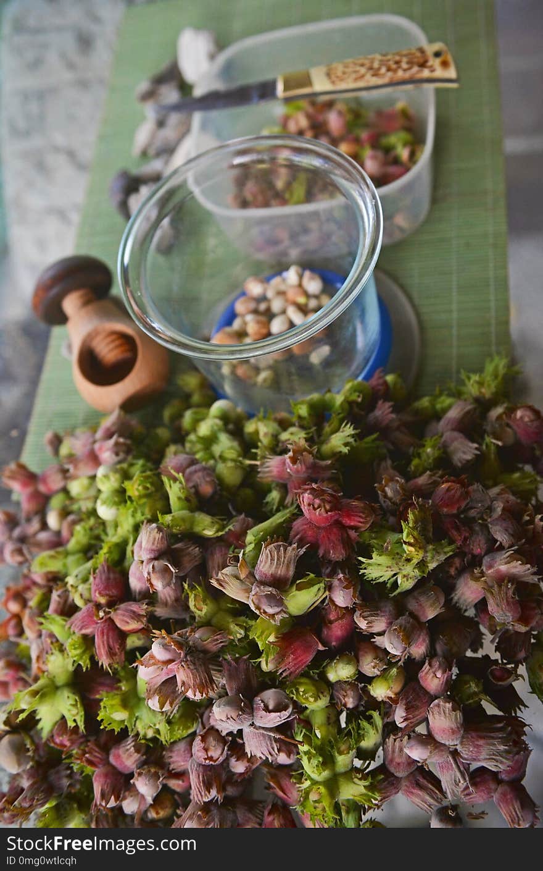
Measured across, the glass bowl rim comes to 5.4 inches.
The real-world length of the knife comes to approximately 7.1 inches.
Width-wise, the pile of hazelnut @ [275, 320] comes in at 3.0 inches.
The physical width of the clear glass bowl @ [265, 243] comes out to 5.7 inches.
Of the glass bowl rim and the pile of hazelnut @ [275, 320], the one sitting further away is the pile of hazelnut.
